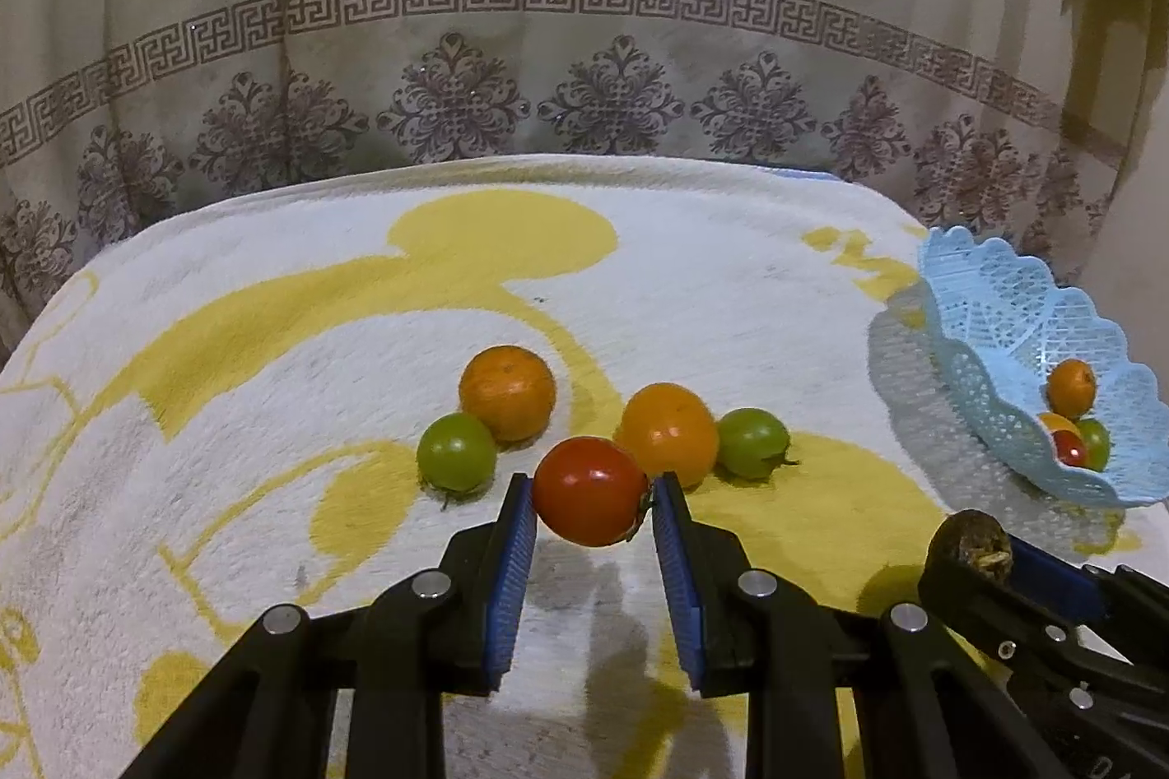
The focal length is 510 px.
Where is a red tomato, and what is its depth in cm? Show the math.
Pixel: (588, 493)
Edges: (544, 457), (635, 525)
Size in pixels = √((635 − 544)² + (525 − 457)²) = 114 px
Physical size ≈ 2.7 cm
Depth = focal length × physical size / size in pixels = 510 × 2.7 / 114 = 12.1 cm
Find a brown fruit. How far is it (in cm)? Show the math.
Pixel: (505, 385)
Edges: (473, 358), (547, 424)
Size in pixels = √((547 − 473)² + (424 − 358)²) = 99 px
Physical size ≈ 3.9 cm
Depth = focal length × physical size / size in pixels = 510 × 3.9 / 99 = 20.1 cm
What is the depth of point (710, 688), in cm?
6.5
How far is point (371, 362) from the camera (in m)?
0.225
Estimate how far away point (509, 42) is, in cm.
38.1
